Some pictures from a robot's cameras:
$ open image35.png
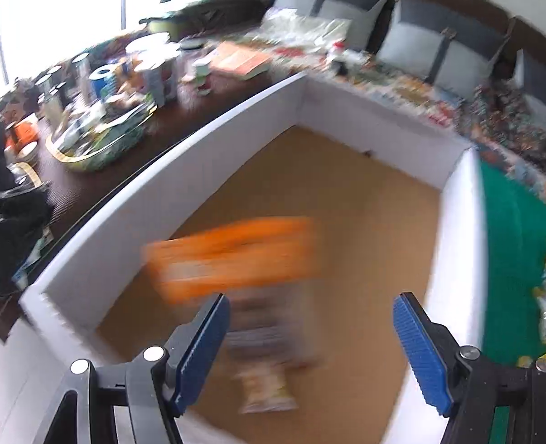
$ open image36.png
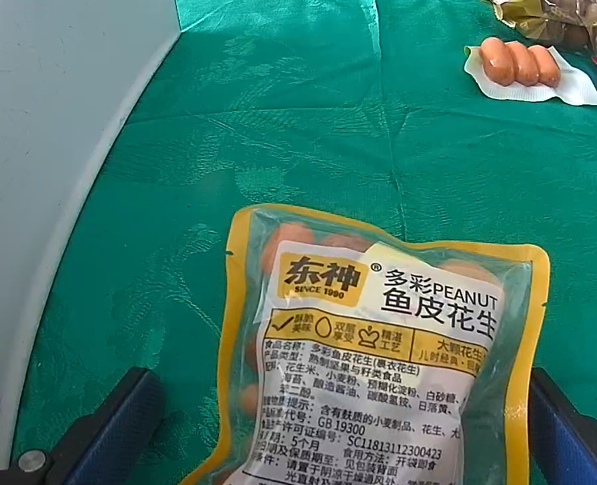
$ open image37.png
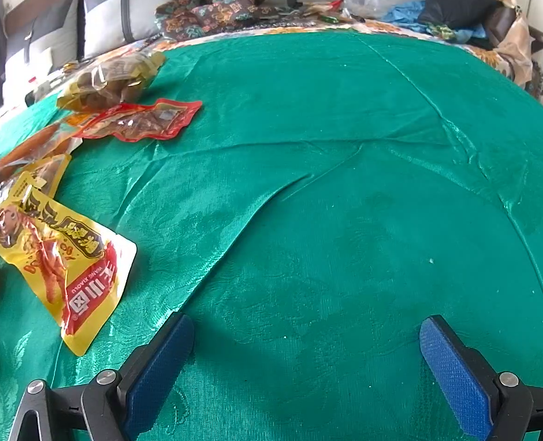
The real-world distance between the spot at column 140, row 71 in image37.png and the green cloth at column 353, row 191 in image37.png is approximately 0.262 m.
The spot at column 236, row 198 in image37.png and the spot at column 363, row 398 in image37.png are 0.124 m apart.
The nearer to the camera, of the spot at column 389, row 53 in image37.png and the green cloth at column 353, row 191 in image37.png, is the green cloth at column 353, row 191 in image37.png.
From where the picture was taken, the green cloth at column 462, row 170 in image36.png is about 0.164 m away.
